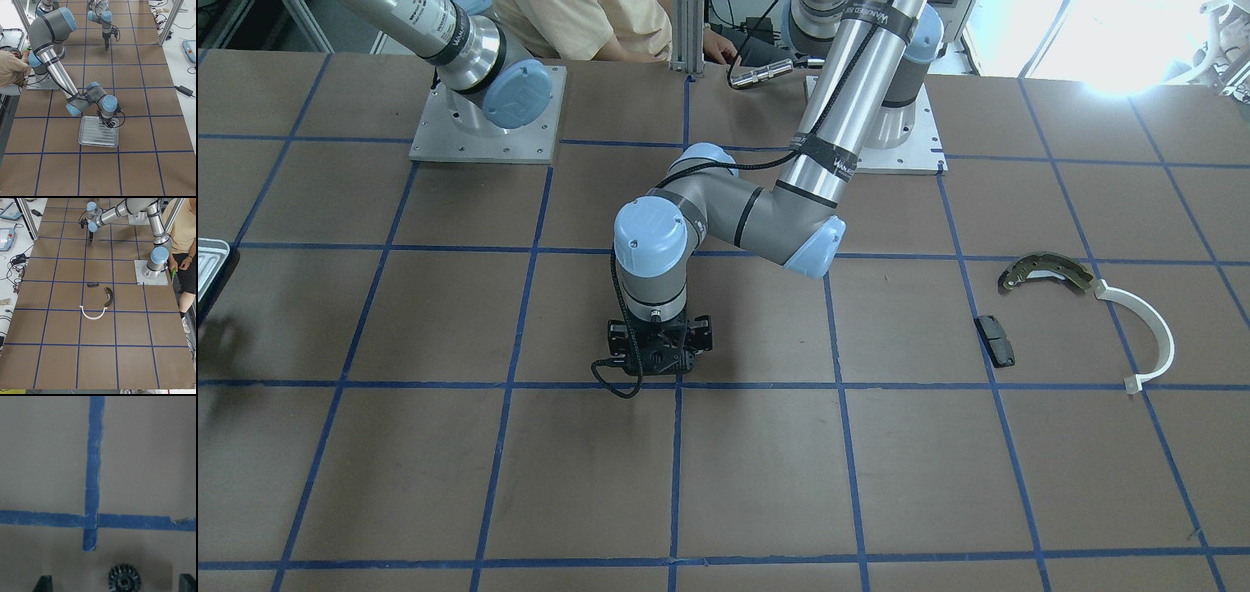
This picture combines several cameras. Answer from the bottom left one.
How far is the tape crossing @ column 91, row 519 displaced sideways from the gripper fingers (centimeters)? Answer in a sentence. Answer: The off-center distance of the tape crossing @ column 91, row 519 from the gripper centerline is 1.7 cm to the left.
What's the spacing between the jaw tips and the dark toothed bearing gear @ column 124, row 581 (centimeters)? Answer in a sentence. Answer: The dark toothed bearing gear @ column 124, row 581 is located 1.6 cm from the end effector's fingertips.
